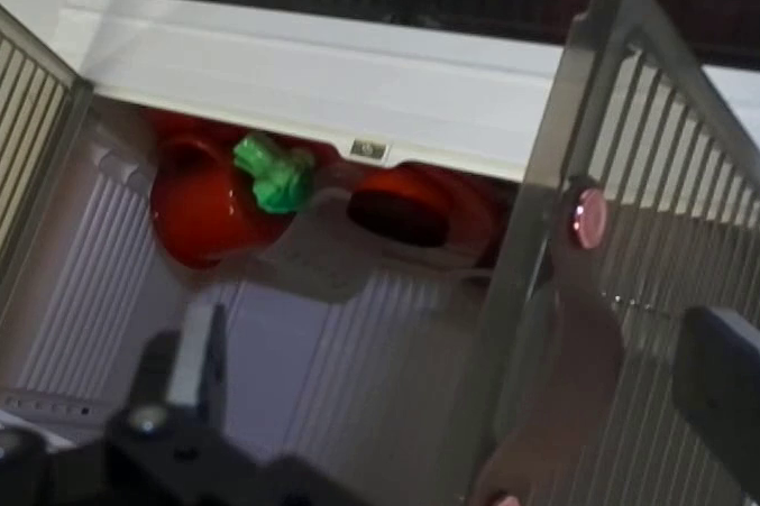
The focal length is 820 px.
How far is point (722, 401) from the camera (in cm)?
14.5
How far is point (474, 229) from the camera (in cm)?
54.5
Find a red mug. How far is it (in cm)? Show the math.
Pixel: (209, 220)
Edges: (160, 158), (243, 250)
Size in pixels = √((243 - 160)² + (250 - 158)²) = 124 px
Actual size ≈ 9.6 cm
Distance from the camera = focal length · actual size / size in pixels = 820 · 9.6 / 124 = 63.5 cm
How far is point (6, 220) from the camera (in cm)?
48.8
